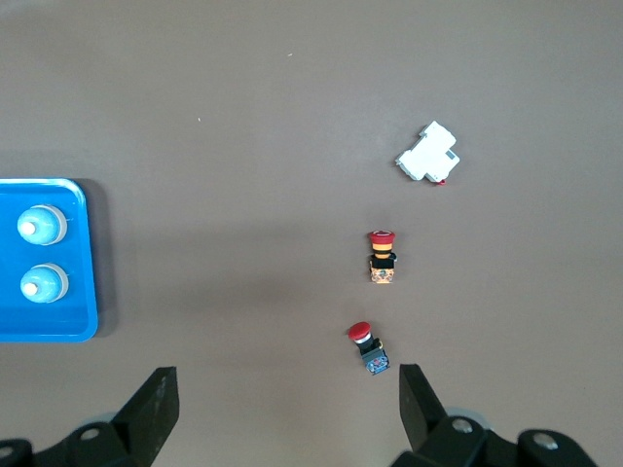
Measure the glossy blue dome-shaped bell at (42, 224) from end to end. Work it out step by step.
Physical size ≈ 6.2 cm
Endpoints: (42, 204), (42, 244)
Size in pixels = 244 - 204 = 40 px
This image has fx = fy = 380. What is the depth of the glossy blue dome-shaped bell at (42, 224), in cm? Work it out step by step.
Depth = focal length * physical size / size in pixels = 380 * 6.2 / 40 = 58.9 cm
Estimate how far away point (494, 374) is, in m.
0.619
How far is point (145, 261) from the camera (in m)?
0.612
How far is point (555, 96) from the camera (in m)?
0.547
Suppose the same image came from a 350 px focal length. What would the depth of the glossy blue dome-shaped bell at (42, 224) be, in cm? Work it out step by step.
Depth = focal length * physical size / size in pixels = 350 * 6.2 / 40 = 54.2 cm
